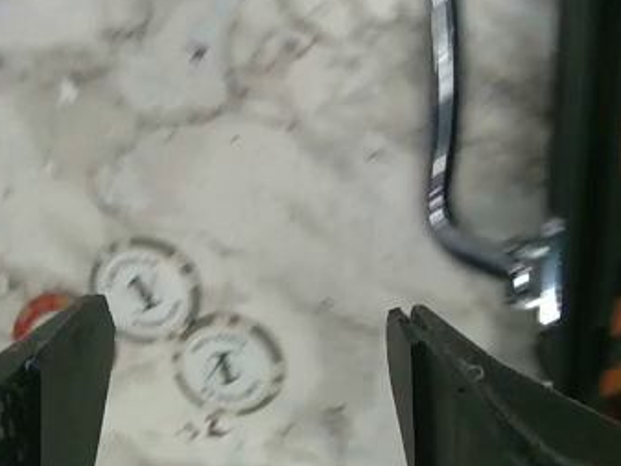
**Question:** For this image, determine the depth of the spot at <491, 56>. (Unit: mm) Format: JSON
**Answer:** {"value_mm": 216}

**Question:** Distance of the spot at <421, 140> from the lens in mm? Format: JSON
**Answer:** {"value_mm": 227}

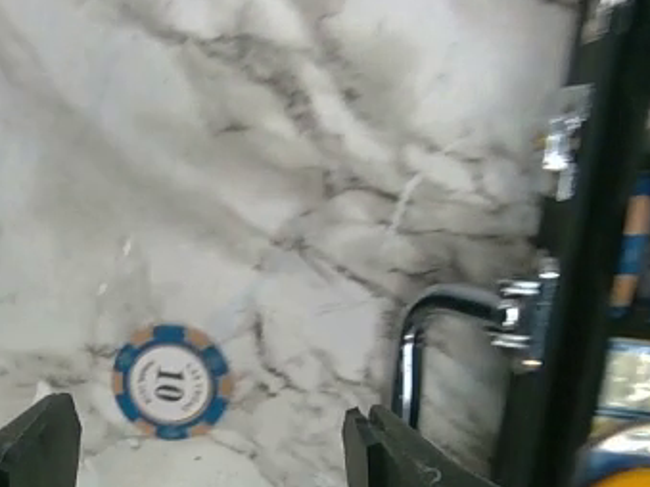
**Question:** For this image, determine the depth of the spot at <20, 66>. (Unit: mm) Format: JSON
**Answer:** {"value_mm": 230}

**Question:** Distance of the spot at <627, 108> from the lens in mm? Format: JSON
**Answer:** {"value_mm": 195}

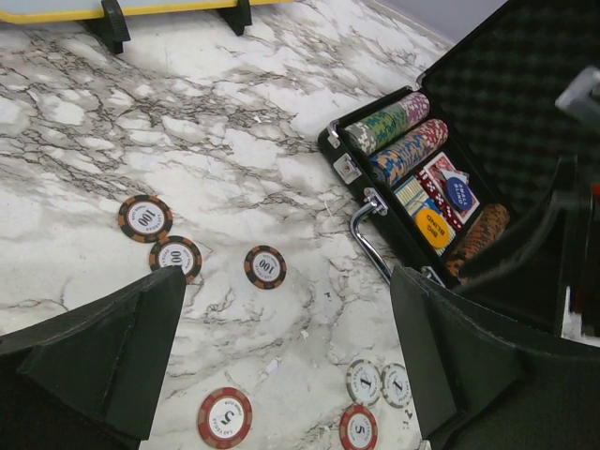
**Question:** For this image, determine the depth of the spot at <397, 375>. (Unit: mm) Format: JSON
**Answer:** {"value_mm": 358}

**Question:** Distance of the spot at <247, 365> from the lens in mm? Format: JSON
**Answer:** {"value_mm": 286}

